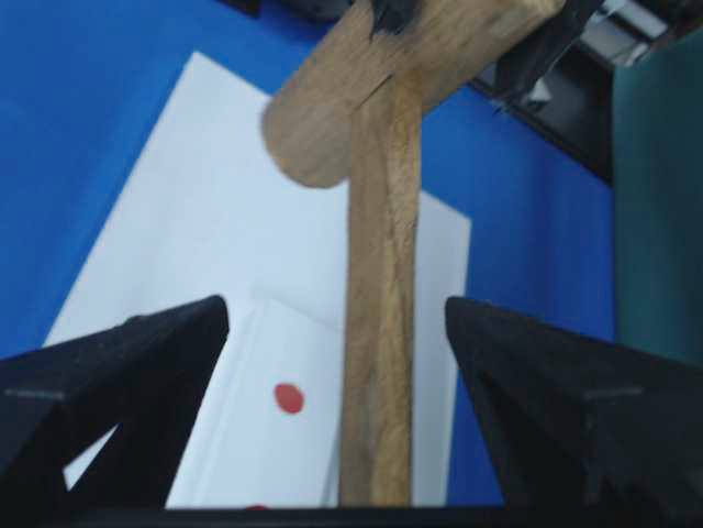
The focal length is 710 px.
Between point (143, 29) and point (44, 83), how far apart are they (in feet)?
0.263

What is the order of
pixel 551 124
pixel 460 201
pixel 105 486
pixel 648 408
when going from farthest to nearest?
pixel 551 124 > pixel 460 201 > pixel 105 486 > pixel 648 408

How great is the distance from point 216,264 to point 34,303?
9.4 cm

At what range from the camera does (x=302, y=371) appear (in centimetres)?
36.0

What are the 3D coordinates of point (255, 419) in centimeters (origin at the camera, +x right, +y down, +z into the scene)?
(-4.3, 6.8, 33.4)

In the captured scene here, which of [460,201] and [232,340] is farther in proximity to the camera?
[460,201]

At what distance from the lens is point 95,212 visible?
0.359 meters

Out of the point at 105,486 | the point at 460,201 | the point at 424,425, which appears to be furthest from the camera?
the point at 460,201

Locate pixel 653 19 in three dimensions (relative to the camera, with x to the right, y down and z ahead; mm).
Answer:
(597, -497, 1391)

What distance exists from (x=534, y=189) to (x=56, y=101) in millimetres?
372

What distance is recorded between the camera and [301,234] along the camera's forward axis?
424 millimetres

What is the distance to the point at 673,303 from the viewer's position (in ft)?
1.683

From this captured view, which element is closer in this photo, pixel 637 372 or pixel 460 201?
pixel 637 372

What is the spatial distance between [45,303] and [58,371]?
10.02 inches

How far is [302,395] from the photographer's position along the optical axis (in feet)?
1.160

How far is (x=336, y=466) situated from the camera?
0.364 m

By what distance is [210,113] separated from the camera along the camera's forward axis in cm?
42.5

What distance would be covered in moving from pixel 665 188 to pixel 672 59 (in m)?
0.113

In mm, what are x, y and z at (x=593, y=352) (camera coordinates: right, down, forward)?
(34, 11, 100)

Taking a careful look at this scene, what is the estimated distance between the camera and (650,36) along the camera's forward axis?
1423mm

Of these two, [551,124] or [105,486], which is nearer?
[105,486]

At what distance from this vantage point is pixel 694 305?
0.495 metres

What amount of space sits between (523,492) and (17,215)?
29.2 centimetres
